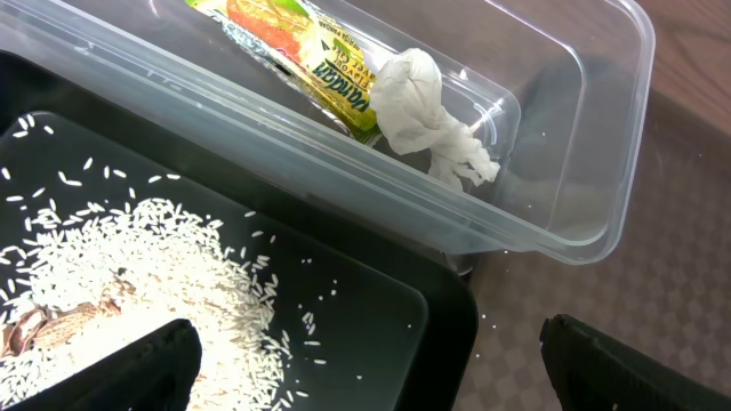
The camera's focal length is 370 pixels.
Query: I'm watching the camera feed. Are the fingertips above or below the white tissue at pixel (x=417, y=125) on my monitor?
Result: below
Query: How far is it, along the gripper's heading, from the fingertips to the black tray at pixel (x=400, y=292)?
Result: 104 millimeters
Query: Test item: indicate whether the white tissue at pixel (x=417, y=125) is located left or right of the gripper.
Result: right
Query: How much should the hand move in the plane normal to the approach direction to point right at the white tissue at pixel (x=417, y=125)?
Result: right: 26 millimeters; up: 25 millimeters
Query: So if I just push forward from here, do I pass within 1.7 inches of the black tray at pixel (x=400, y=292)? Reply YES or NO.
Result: NO
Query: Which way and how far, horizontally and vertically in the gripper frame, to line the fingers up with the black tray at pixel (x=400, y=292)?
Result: right: 20 millimeters; down: 70 millimeters
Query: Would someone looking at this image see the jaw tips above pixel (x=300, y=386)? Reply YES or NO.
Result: YES
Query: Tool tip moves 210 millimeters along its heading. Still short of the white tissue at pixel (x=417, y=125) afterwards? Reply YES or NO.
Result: NO
